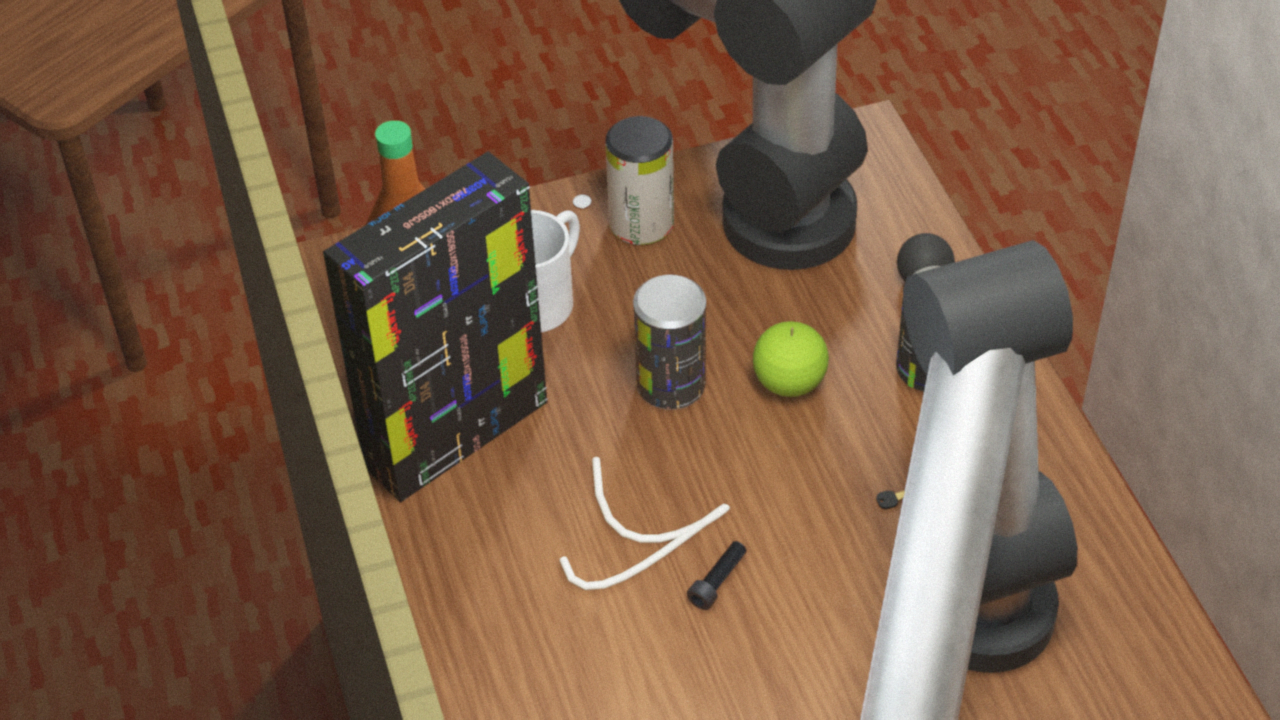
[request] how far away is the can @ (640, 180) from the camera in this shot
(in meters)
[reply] About 2.07 meters.
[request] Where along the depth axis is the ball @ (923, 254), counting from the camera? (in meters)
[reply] It's 2.05 meters away.
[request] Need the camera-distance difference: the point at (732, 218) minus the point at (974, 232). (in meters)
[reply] -0.95 meters, approximately.
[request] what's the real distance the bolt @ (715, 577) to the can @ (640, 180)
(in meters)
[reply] Best guess: 0.43 meters.
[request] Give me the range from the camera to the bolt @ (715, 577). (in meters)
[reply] Roughly 1.84 meters from the viewpoint.
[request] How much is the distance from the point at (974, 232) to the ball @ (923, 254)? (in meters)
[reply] Approximately 1.04 meters.
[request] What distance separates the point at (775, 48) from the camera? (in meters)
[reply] Approximately 1.91 meters.
